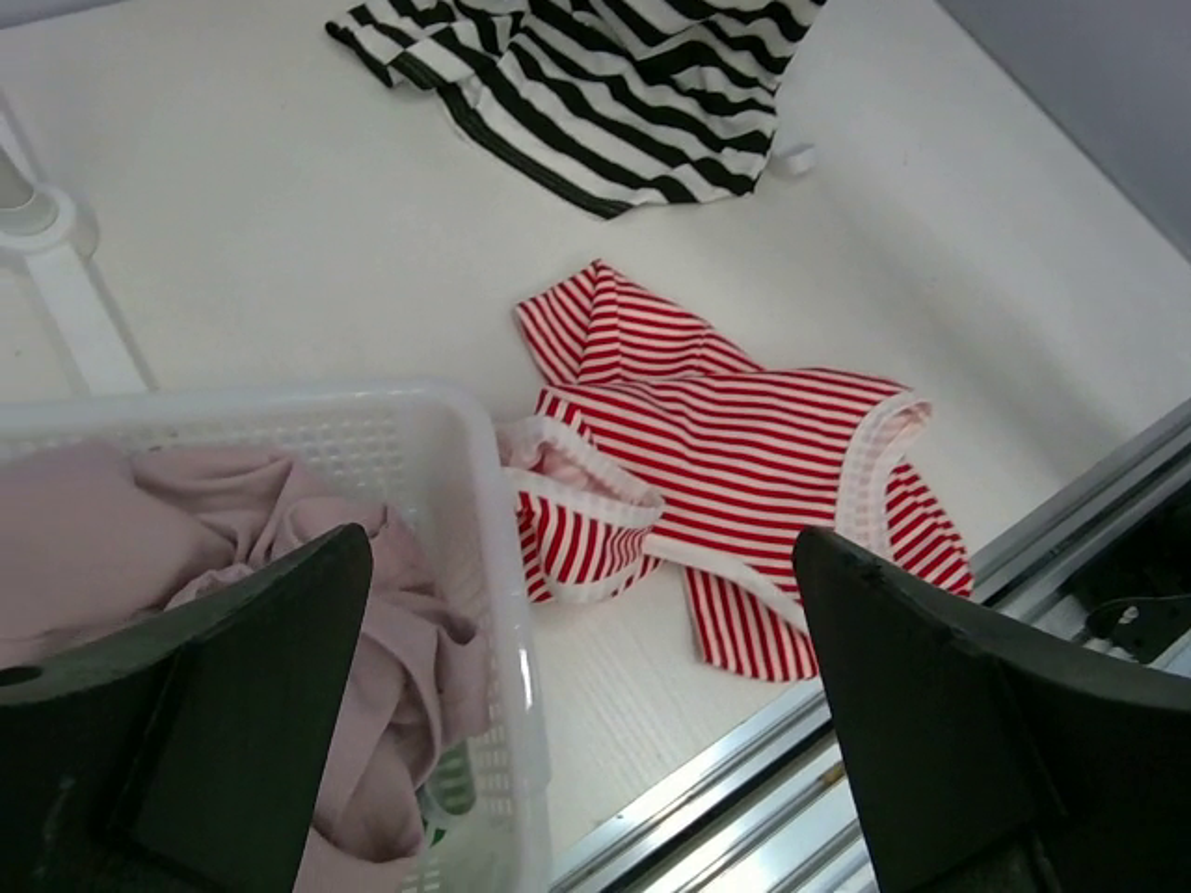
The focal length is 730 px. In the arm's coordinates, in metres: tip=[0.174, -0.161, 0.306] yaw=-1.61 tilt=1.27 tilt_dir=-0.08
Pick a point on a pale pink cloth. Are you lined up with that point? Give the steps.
Pale pink cloth: pixel (207, 512)
Where the gripper would land if lowered vertically: (528, 664)
Offset right in the picture ≈ -0.153 m
Offset up in the picture ≈ 0.064 m
Picture right, in the arm's axes = (cos(yaw), sin(yaw)) = (cos(-1.61), sin(-1.61)) = (-0.039, -0.999)
Picture up, in the arm's axes = (-sin(yaw), cos(yaw)) = (0.999, -0.039)
Move = offset right · picture right + offset up · picture up = -0.153 · (-0.039, -0.999) + 0.064 · (0.999, -0.039) = (0.070, 0.150) m
New position = tip + move = (0.174, -0.161) + (0.070, 0.150) = (0.244, -0.011) m
Length of the move = √(0.070² + 0.150²) = 0.166 m
Lined up (within 0.02 m)? 0.166 ≥ 0.02, so no
